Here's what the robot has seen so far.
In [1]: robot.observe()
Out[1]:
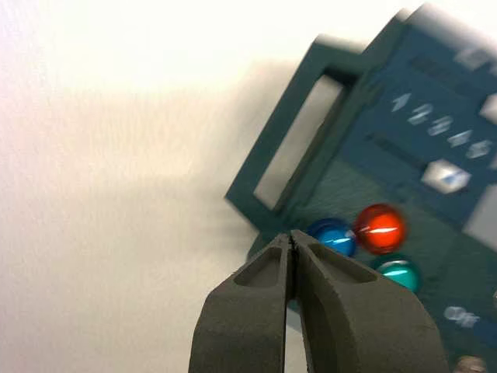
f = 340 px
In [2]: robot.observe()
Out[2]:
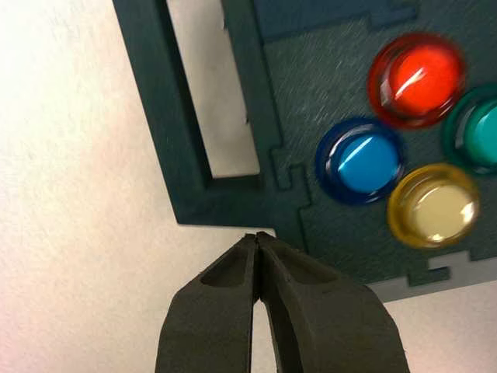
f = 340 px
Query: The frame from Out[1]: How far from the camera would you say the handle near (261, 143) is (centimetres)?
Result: Approx. 21.6 cm.
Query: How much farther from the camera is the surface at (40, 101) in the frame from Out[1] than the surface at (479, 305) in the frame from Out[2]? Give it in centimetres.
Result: 6.7 cm.
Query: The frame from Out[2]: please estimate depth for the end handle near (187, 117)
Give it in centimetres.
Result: Approx. 12.0 cm.
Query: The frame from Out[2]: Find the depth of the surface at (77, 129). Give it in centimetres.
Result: Approx. 20.2 cm.
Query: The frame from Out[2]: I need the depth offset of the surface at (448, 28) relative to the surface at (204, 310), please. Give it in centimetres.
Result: Approx. 3.0 cm.
